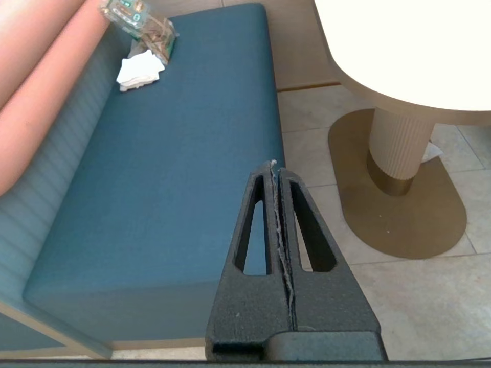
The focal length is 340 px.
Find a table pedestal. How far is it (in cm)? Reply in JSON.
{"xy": [401, 202], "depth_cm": 115.8}
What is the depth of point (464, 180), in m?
1.199
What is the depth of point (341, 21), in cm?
51.4
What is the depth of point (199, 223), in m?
0.667
